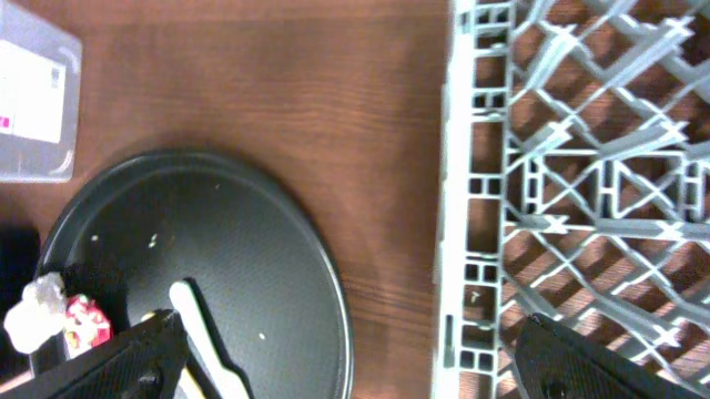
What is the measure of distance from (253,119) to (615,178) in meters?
0.308

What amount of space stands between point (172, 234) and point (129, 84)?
0.578ft

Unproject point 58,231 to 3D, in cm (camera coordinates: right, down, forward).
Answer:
(-31.6, 3.5, 38.4)

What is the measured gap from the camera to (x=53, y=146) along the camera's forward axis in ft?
1.242

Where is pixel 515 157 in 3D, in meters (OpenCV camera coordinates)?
(0.127, -0.032, 0.279)

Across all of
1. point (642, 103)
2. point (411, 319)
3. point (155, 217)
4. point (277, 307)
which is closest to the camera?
point (642, 103)

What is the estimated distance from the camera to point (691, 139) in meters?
0.258

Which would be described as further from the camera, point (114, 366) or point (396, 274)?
point (396, 274)

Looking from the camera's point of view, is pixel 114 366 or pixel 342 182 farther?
pixel 342 182

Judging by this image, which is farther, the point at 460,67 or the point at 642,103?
the point at 642,103

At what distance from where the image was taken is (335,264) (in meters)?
0.316

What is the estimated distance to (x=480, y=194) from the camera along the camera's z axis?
280mm

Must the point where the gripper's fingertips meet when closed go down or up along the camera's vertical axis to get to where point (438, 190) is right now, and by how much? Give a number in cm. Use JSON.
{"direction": "up", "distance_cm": 4.2}

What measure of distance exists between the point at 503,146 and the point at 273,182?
19.9 cm

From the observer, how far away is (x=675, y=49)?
0.812 feet

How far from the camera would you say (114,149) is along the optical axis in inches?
15.55

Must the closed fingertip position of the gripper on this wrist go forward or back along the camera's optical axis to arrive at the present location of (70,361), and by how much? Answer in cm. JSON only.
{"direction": "back", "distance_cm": 3.0}

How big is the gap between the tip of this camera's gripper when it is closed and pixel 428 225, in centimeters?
22.2

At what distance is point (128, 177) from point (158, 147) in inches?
1.72

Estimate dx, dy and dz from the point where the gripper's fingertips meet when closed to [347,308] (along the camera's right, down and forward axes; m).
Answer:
(-0.003, 0.058, 0.207)

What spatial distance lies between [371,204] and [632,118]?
211mm

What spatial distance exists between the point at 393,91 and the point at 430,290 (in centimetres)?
17.6

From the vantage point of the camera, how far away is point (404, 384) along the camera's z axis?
1.002 ft

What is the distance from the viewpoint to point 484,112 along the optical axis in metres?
0.282

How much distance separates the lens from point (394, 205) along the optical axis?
1.032 ft

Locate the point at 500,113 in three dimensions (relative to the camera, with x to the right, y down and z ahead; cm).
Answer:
(11.6, -6.6, 27.9)

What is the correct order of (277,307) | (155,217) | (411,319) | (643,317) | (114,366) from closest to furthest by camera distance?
(114,366) < (643,317) < (411,319) < (277,307) < (155,217)
